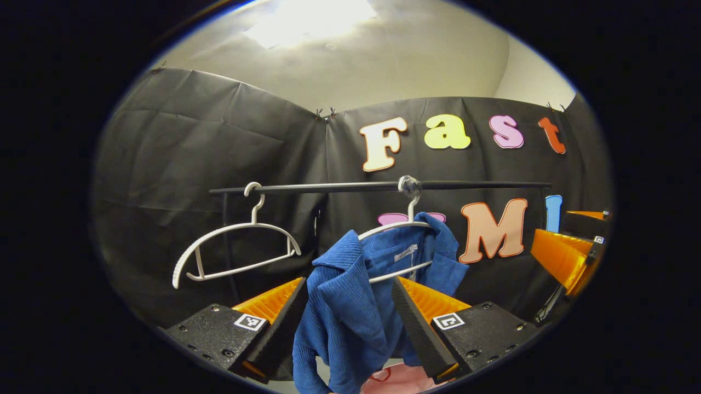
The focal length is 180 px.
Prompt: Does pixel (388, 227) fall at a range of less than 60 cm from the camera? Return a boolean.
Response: true

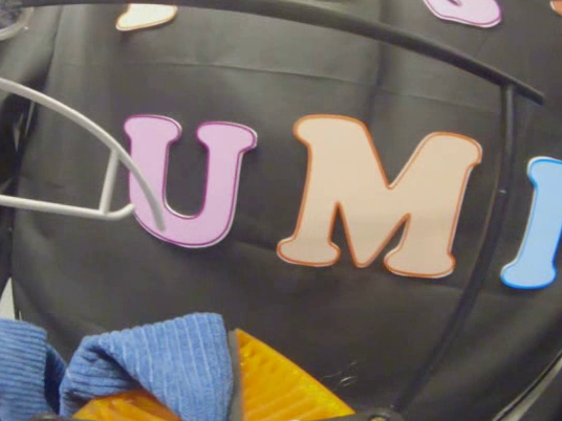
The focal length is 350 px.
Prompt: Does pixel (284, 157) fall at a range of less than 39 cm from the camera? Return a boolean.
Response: false

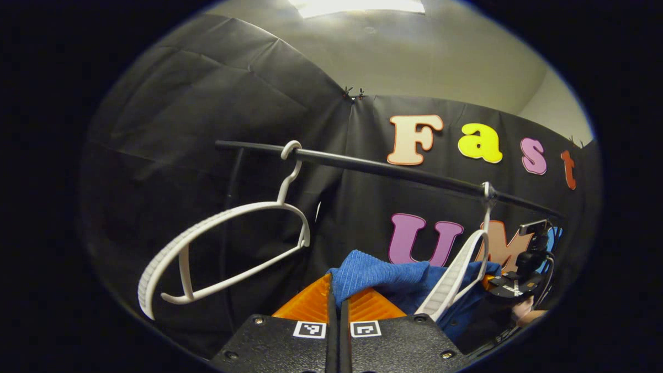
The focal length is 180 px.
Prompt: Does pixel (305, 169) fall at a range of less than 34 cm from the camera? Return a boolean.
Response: false

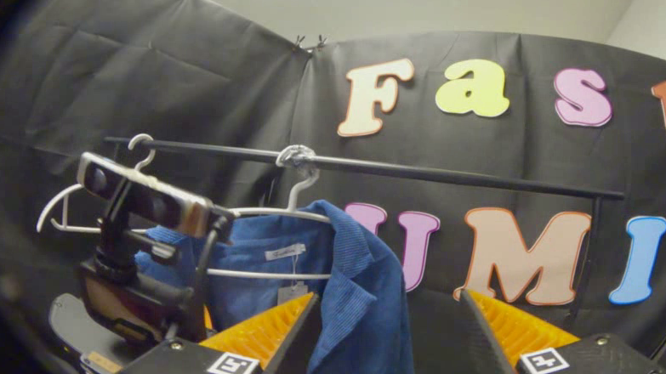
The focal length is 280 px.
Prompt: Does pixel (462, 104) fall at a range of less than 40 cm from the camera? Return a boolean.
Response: false

